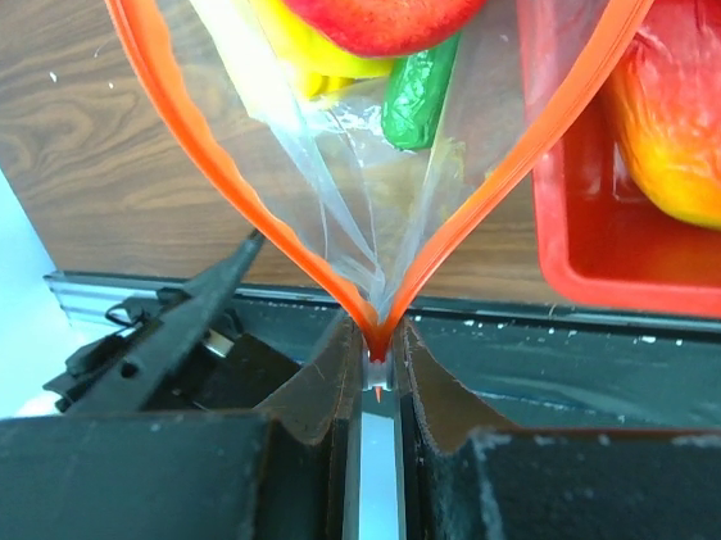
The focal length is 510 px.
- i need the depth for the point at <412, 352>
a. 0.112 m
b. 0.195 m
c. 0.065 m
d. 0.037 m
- a.
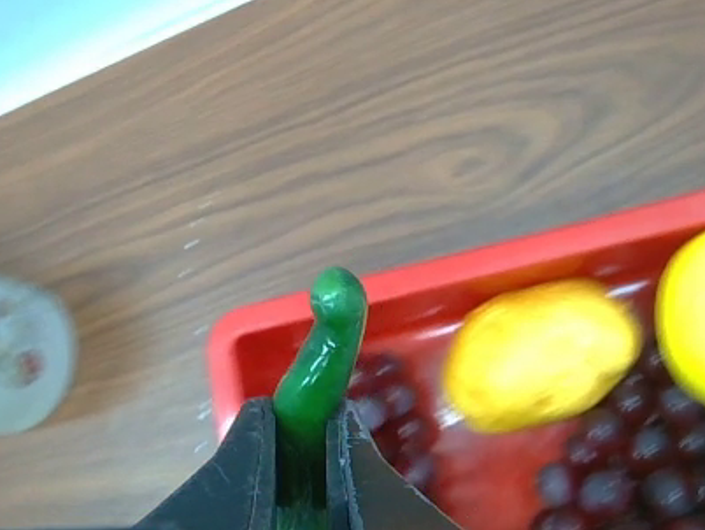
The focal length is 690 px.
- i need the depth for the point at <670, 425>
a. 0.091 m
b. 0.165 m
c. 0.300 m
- c.
